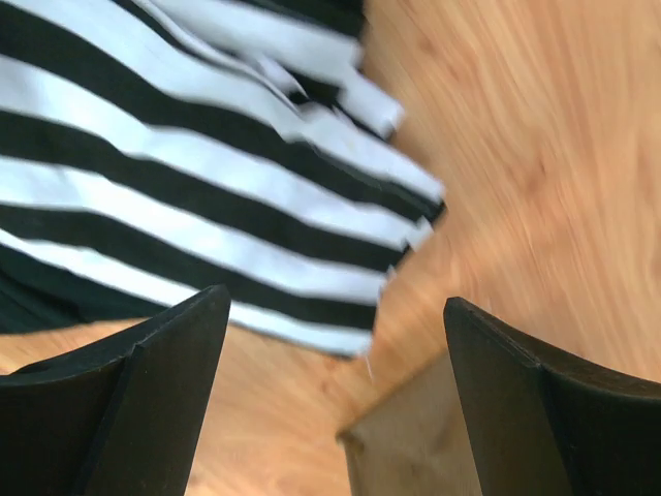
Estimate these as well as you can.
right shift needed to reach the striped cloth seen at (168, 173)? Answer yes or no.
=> no
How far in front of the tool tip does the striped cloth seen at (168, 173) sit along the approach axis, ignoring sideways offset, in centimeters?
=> Roughly 7.1 cm ahead of the tips.
